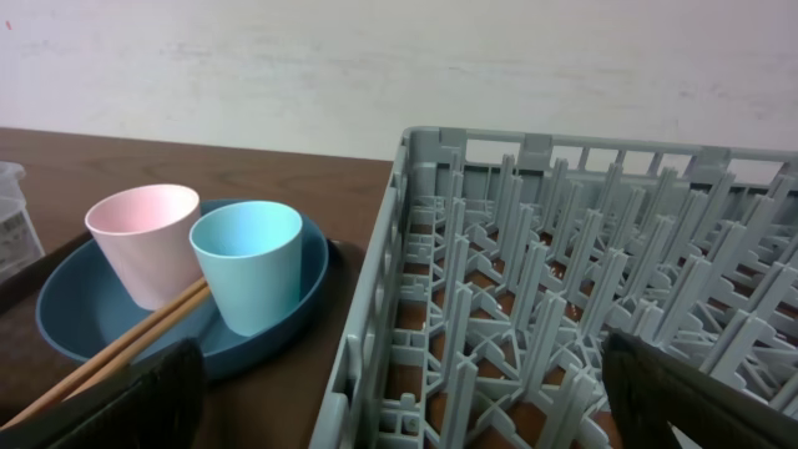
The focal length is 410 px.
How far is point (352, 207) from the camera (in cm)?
49.5
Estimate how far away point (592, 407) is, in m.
0.254
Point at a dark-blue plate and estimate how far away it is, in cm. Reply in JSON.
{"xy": [87, 311], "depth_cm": 30.4}
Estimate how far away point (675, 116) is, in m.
0.522
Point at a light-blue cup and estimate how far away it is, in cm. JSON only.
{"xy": [245, 237], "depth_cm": 31.4}
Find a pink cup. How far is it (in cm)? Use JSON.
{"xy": [156, 213], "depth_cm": 32.9}
